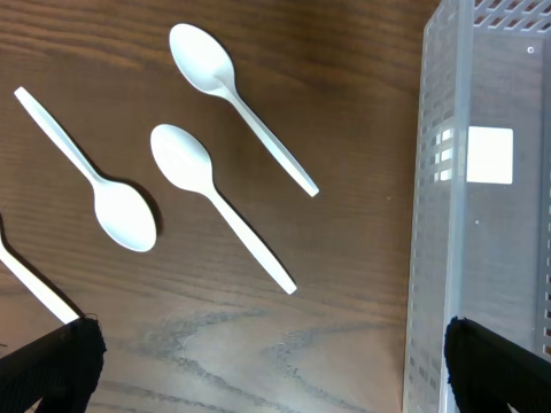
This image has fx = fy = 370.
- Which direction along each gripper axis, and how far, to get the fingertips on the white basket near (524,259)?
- right by 20.4 cm, down by 9.7 cm, forward by 17.8 cm
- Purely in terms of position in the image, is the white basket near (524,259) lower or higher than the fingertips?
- higher
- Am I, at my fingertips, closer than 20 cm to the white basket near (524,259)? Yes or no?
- no
